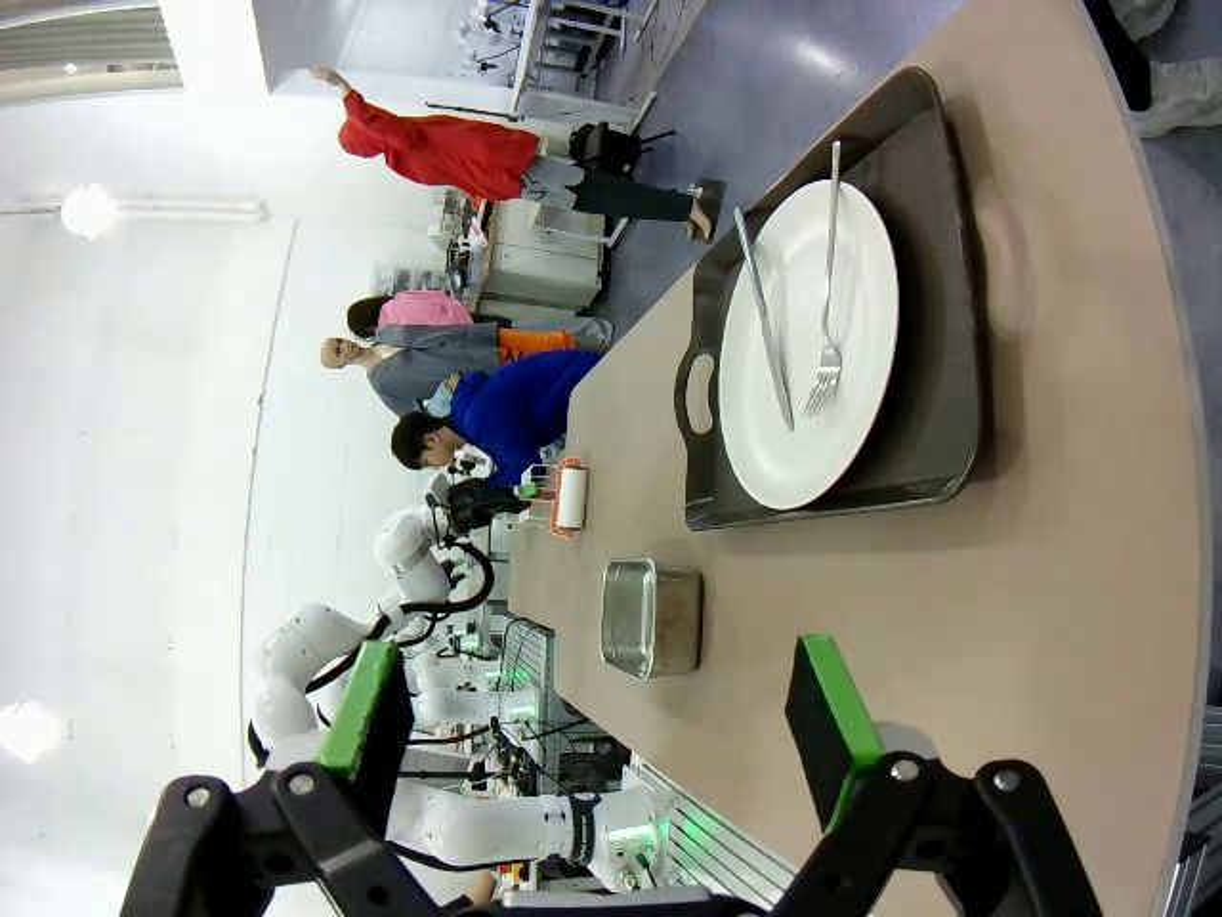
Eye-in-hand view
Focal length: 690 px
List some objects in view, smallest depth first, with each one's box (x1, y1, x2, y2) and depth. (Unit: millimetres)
black serving tray: [674, 69, 985, 531]; 396 mm
silver fork: [804, 141, 842, 418]; 491 mm
white plate: [718, 181, 897, 510]; 542 mm
square metal container: [600, 558, 703, 680]; 717 mm

